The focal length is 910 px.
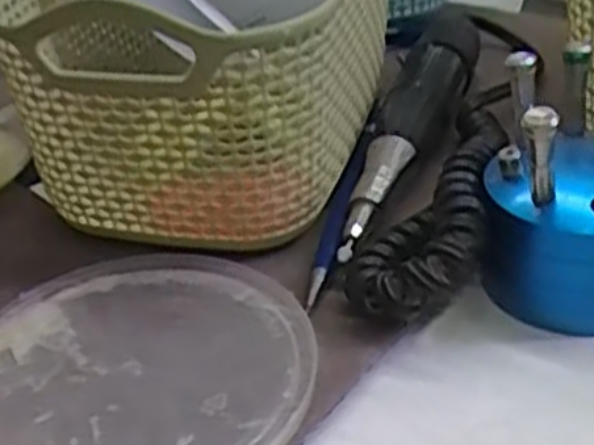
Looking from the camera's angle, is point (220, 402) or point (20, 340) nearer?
point (220, 402)

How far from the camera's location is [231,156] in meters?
0.281

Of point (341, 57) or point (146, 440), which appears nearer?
point (146, 440)

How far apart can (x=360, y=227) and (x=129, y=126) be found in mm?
82

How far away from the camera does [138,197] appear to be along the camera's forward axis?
30.0cm

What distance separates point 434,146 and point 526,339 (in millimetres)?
95

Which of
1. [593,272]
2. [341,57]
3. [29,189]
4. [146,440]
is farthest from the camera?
[29,189]

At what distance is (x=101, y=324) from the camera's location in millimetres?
283

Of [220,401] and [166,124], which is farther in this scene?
[166,124]

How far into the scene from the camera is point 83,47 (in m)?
0.358

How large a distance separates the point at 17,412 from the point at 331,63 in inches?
5.56

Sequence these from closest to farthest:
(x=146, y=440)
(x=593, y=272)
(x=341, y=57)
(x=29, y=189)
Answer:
(x=146, y=440), (x=593, y=272), (x=341, y=57), (x=29, y=189)

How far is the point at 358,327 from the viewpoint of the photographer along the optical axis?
275 mm

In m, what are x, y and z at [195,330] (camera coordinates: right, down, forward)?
(-0.030, 0.032, 0.271)

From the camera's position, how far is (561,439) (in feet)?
0.788

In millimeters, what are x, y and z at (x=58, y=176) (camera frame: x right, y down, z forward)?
(-81, -16, 306)

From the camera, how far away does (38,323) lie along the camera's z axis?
0.911ft

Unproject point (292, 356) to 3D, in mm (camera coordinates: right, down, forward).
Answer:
(-1, 38, 261)

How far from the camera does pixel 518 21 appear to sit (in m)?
0.478

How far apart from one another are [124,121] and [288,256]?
7.2 cm

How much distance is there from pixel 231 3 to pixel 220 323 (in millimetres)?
177

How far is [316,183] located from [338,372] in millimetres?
74

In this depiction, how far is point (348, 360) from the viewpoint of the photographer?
26.3 centimetres
